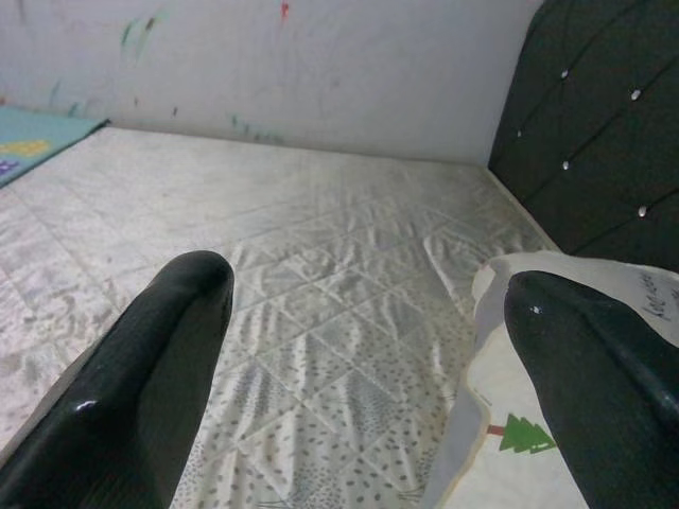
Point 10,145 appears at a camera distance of 104.2 cm.
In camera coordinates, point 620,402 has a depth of 6.5 cm.
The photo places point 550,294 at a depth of 8.6 cm.
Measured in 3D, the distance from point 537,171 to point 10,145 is 128.2 cm.
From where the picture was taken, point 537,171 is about 105.6 cm away.
